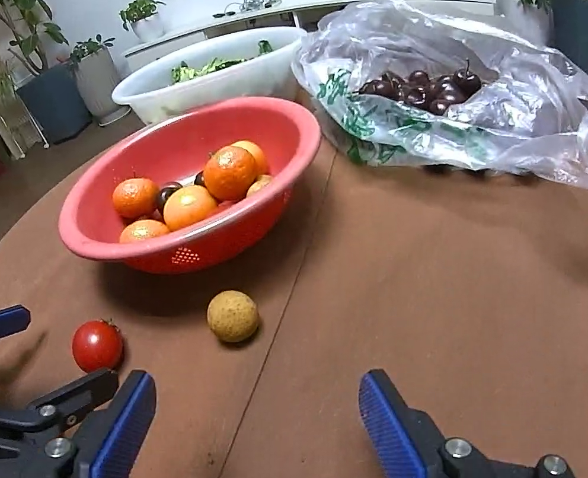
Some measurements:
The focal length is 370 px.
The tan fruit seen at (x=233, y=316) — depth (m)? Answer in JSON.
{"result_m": 0.181}
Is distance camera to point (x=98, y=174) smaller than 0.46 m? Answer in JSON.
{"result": true}
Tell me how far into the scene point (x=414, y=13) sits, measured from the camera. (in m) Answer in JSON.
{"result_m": 0.276}
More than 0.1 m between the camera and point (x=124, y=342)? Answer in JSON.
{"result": true}
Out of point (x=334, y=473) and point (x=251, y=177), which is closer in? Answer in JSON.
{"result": "point (x=334, y=473)"}
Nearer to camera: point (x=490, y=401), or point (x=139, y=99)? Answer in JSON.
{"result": "point (x=490, y=401)"}
